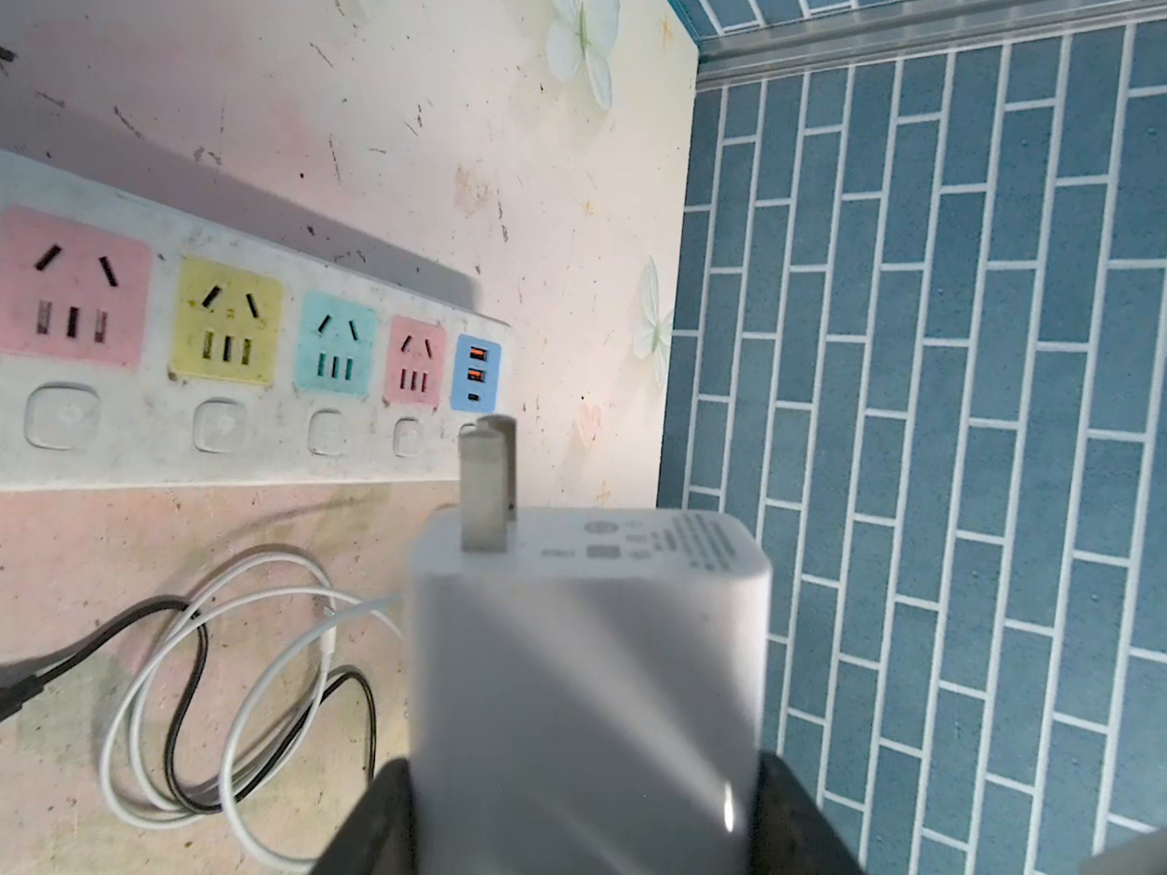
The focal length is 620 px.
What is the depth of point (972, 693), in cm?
55.1
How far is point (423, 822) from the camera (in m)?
0.082
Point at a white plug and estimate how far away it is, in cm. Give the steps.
Pixel: (585, 619)
Opposite edges: (409, 666), (761, 691)
Apparent size = √((761 − 409)² + (691 − 666)²) = 353 px
Actual size ≈ 4.5 cm
Depth = focal length × actual size / apparent size = 620 × 4.5 / 353 = 7.9 cm
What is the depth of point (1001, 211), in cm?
53.7
